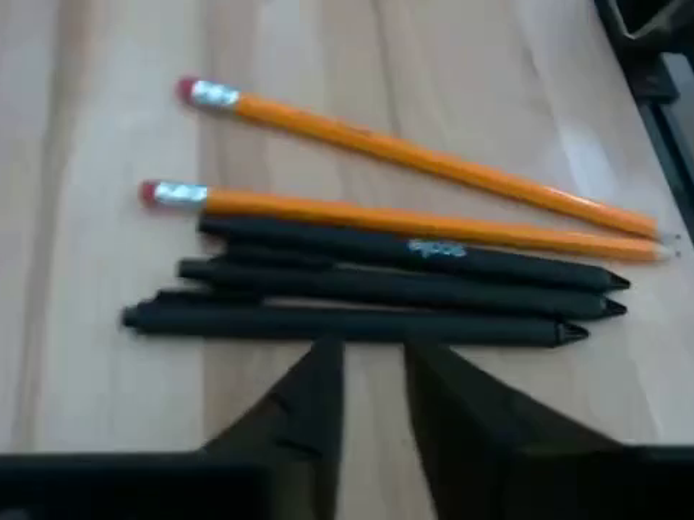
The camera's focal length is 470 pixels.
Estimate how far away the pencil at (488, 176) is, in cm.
17.0
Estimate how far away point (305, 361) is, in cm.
8.8
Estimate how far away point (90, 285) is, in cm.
13.2
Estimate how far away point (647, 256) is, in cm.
16.8
